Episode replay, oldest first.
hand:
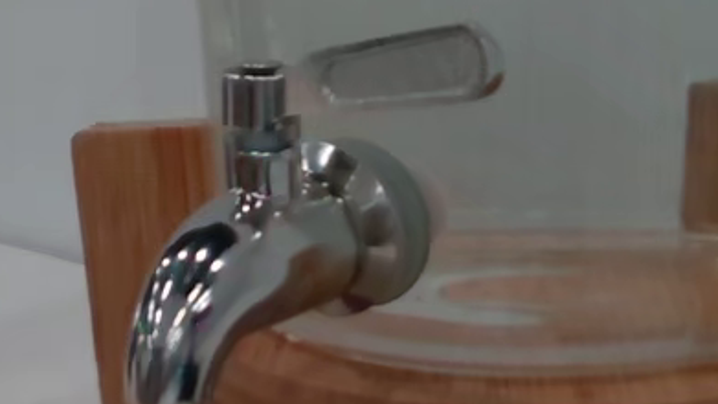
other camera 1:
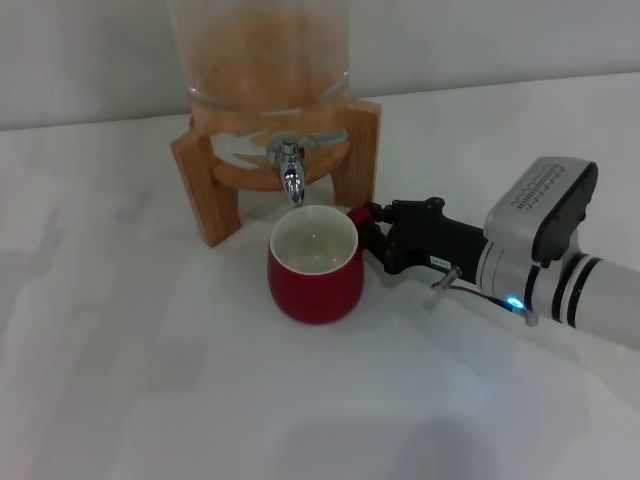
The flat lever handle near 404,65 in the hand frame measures 1.0 centimeters across.
